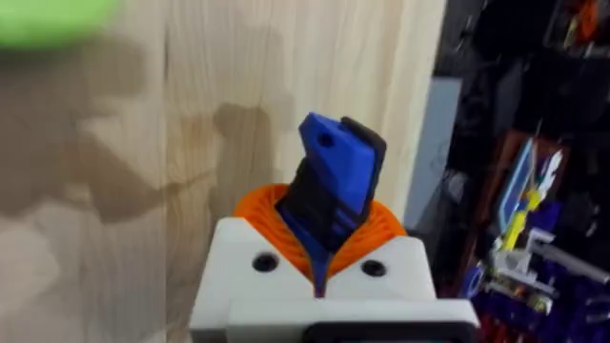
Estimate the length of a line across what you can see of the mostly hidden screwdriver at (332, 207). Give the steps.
True size ~ 4.2 cm
Endpoints: (286, 193), (367, 218)
Apparent size = sqrt((367 - 286)**2 + (218 - 193)**2) = 85 px
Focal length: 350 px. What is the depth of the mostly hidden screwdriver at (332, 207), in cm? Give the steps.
Distance = focal length * true size / apparent size = 350 * 4.2 / 85 = 17.3 cm
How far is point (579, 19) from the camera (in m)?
2.37
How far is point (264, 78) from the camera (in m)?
0.24
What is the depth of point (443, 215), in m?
1.59
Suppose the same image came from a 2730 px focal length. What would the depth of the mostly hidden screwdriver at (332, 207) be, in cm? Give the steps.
Distance = focal length * true size / apparent size = 2730 * 4.2 / 85 = 134.9 cm
